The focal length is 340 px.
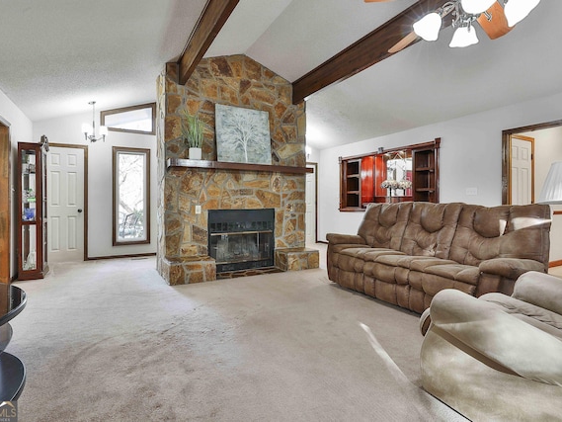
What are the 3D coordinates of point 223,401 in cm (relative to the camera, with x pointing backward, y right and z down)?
(-173, -29, 97)

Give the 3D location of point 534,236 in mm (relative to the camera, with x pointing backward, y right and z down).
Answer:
(-2795, 2026, 205)

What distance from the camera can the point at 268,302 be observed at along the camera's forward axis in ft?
11.3

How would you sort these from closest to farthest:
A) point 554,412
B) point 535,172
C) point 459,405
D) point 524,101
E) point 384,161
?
point 554,412 < point 459,405 < point 524,101 < point 535,172 < point 384,161

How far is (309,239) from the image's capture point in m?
8.66

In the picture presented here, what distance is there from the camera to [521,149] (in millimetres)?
5383

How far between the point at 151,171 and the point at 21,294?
4810mm

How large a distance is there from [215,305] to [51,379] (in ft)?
5.19

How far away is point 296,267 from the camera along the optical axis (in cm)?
506

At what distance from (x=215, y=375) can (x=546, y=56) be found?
14.9 feet

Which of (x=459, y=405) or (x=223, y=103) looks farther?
(x=223, y=103)

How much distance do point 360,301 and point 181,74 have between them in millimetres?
3606

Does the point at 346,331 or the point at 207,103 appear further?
the point at 207,103

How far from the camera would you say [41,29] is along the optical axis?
2.94 m

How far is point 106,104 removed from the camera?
18.5 ft

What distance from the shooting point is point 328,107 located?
6248 mm

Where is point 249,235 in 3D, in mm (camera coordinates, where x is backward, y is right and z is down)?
(-5159, -482, 373)

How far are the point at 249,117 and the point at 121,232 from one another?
322 cm

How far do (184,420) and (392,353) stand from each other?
1.40 metres

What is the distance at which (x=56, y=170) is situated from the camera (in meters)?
5.61

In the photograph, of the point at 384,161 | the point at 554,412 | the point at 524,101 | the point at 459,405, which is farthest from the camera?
the point at 384,161

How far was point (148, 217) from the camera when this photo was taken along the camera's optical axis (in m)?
6.33

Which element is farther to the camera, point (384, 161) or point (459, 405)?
point (384, 161)
